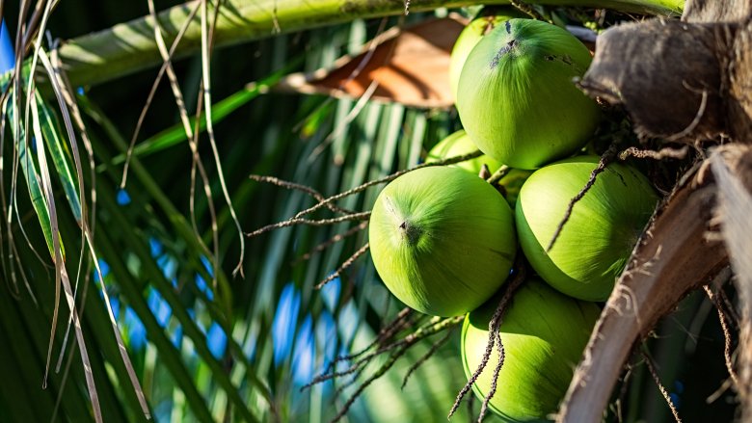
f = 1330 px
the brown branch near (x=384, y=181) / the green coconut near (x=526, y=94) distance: 0.27 m
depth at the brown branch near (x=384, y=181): 1.87 m
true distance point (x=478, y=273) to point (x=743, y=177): 0.47 m
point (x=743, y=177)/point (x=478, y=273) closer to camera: Point (x=743, y=177)
